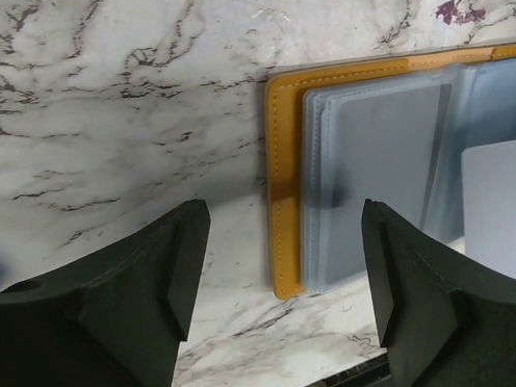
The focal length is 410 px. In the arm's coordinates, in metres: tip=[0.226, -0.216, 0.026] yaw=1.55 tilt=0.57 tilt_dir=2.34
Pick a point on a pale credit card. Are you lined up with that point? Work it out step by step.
Pale credit card: pixel (512, 206)
Spot straight below the gripper: (273, 196)
Gap right in the picture ≈ 0.096 m
Gap up in the picture ≈ -0.013 m
Picture right, in the arm's axes = (cos(yaw), sin(yaw)) = (cos(1.55), sin(1.55)) = (0.021, 1.000)
Picture up, in the arm's axes = (-sin(yaw), cos(yaw)) = (-1.000, 0.021)
Move = gap right × picture right + gap up × picture up = 0.096 × (0.021, 1.000) + (-0.013) × (-1.000, 0.021) = (0.015, 0.096) m
Goal = tip + move = (0.226, -0.216) + (0.015, 0.096) = (0.241, -0.120) m
Length of the move = √(0.015² + 0.096²) = 0.097 m
Lined up (within 0.02 m)? 0.097 ≥ 0.02, so no
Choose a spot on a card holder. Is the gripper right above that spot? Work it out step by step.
Card holder: pixel (382, 138)
Spot straight below the gripper: (273, 196)
Gap right in the picture ≈ 0.043 m
Gap up in the picture ≈ 0.019 m
Picture right, in the arm's axes = (cos(yaw), sin(yaw)) = (cos(1.55), sin(1.55)) = (0.021, 1.000)
Picture up, in the arm's axes = (-sin(yaw), cos(yaw)) = (-1.000, 0.021)
Move = gap right × picture right + gap up × picture up = 0.043 × (0.021, 1.000) + 0.019 × (-1.000, 0.021) = (-0.018, 0.043) m
Goal = tip + move = (0.226, -0.216) + (-0.018, 0.043) = (0.208, -0.173) m
Length of the move = √((-0.018)² + 0.043²) = 0.047 m
Lined up (within 0.02 m)? 0.047 ≥ 0.02, so no
